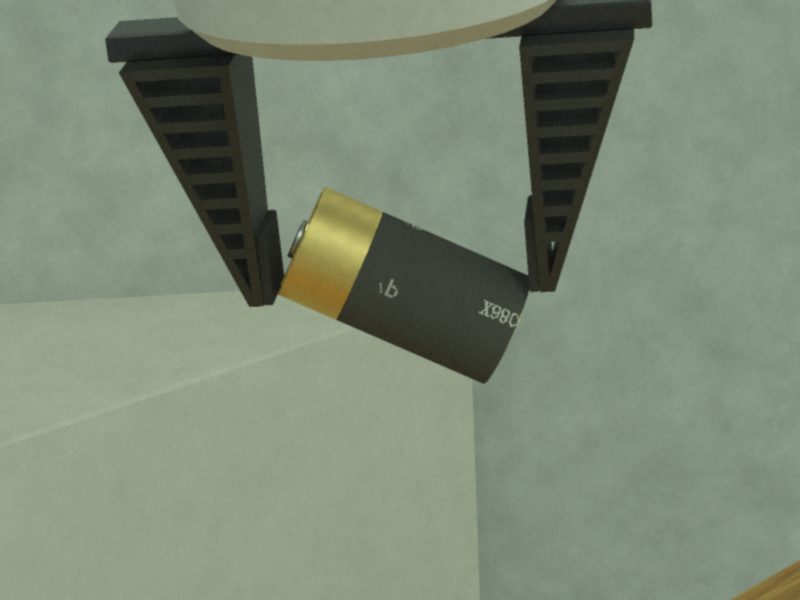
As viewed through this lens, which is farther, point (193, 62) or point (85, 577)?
point (85, 577)

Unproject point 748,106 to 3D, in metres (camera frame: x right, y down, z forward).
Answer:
(0.419, -0.233, 2.778)

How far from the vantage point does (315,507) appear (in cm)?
258.7

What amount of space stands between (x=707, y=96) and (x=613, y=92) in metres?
2.33

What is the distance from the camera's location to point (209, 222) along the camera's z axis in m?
0.50

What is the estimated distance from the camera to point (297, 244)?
19.77 inches

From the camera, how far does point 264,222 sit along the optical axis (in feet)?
1.66

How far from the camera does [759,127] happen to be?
278.5 cm

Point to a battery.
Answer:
(404, 285)

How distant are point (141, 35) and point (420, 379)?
87.64 inches

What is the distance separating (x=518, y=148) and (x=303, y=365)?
0.42m

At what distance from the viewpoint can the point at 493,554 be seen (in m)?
2.89

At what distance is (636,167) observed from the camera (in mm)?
2786

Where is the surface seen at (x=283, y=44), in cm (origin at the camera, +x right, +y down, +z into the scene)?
(-2.3, -5.0, 44.9)

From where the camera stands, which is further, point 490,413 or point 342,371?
point 490,413

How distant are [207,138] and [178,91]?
1.3 centimetres

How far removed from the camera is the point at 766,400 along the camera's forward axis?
2868 millimetres

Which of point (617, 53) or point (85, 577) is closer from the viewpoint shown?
point (617, 53)
